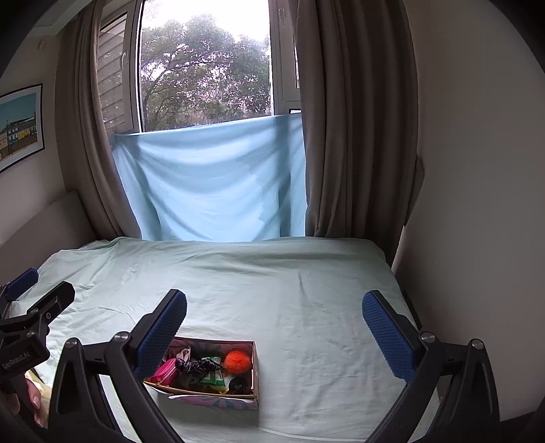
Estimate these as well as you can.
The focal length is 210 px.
Is the spot at pixel (424, 232) set back farther from the camera than the spot at pixel (129, 168)? Return a boolean. -> false
Which lies at the greater depth: the spot at pixel (242, 194) or the spot at pixel (305, 301)? -> the spot at pixel (242, 194)
Find the real distance, not the image one, between the spot at pixel (424, 232) and the spot at pixel (305, 301). [millimetres] -> approx. 619 millimetres
Camera distance of the spot at pixel (382, 176) in millimetres? -> approx. 890 millimetres
In this picture, how far from the camera is the spot at pixel (407, 121) in millimetres? -> approx. 711 millimetres
